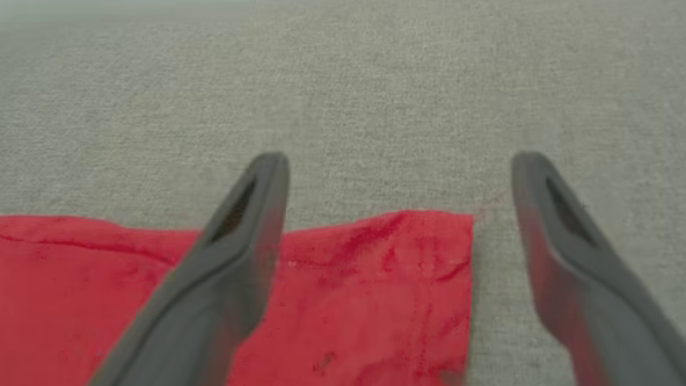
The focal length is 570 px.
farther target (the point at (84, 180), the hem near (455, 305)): point at (84, 180)
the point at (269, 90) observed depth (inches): 11.7
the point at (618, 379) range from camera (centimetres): 6.8
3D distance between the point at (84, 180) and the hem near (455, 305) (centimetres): 18.3
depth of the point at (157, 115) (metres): 0.298
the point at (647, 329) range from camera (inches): 2.8
